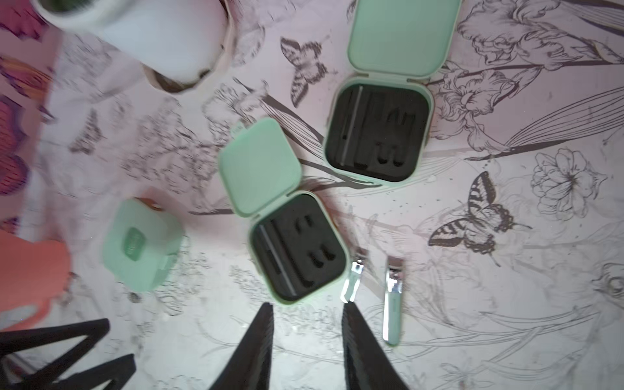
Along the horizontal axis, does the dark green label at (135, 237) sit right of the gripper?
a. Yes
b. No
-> b. No
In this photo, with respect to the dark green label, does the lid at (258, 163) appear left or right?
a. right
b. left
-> a. right
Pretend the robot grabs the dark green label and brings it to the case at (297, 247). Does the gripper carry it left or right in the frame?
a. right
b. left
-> a. right
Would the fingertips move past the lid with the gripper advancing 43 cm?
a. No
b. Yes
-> b. Yes
